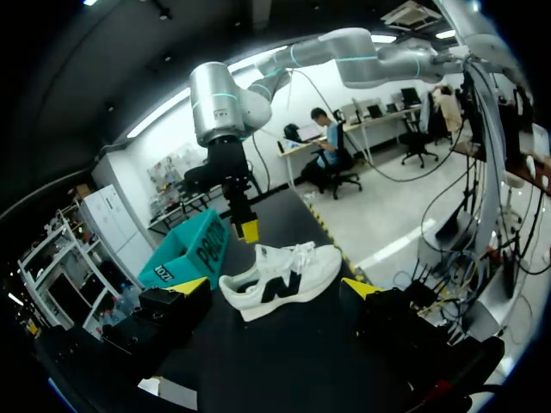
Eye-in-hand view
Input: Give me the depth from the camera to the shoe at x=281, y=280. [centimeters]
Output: The z-distance from the camera to the shoe at x=281, y=280 is 36.2 cm.
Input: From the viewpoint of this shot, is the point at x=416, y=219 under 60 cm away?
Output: no
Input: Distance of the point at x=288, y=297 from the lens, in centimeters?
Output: The point at x=288, y=297 sits 36.2 cm from the camera.
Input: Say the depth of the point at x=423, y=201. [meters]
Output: The z-distance from the camera to the point at x=423, y=201 is 1.476 m.
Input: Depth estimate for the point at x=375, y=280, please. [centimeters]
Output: The estimated depth of the point at x=375, y=280 from the camera is 106.3 cm.
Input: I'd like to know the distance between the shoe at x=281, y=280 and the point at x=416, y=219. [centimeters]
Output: As the crow flies, the shoe at x=281, y=280 to the point at x=416, y=219 is 163.4 cm.
